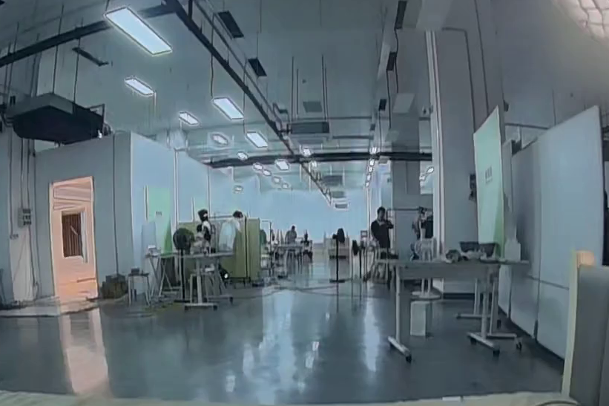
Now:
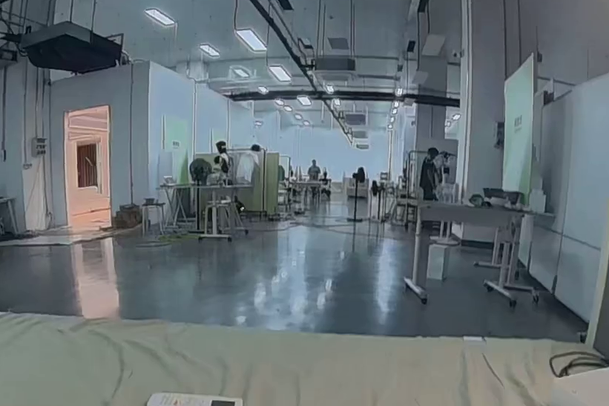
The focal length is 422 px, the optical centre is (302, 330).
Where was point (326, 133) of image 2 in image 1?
[304, 195]
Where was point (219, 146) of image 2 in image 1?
[201, 214]
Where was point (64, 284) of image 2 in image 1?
[53, 356]
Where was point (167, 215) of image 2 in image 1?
[152, 285]
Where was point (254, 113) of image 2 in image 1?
[233, 179]
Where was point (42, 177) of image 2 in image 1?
[29, 248]
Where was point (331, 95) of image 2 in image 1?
[307, 158]
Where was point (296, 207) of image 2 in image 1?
[279, 271]
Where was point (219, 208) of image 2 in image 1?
[204, 277]
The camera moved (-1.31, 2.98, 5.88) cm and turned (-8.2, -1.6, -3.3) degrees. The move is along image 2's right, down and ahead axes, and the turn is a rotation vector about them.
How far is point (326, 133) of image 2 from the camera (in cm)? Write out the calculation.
Match in image 1: (304, 195)
Lens distortion: too large to triangulate
Depth ≈ 652.3 cm
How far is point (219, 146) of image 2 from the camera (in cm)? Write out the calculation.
Match in image 1: (201, 214)
Lens distortion: too large to triangulate
Depth ≈ 652.3 cm
